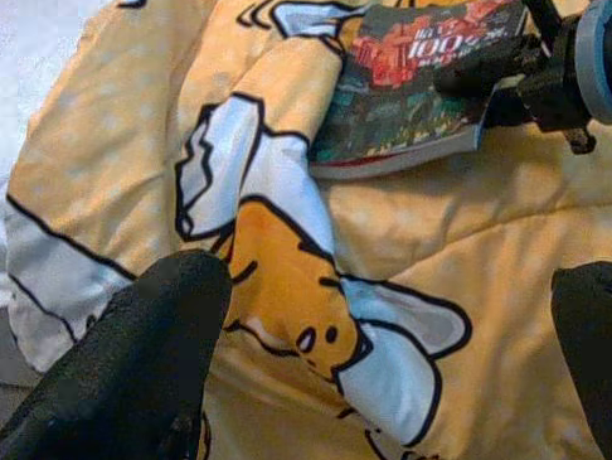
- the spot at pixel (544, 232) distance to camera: 321 millimeters
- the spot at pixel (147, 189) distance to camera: 383 millimeters
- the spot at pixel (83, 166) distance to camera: 372 millimeters
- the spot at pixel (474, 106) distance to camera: 320 millimeters
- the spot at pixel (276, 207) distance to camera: 348 millimeters
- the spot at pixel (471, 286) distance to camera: 336 millimeters
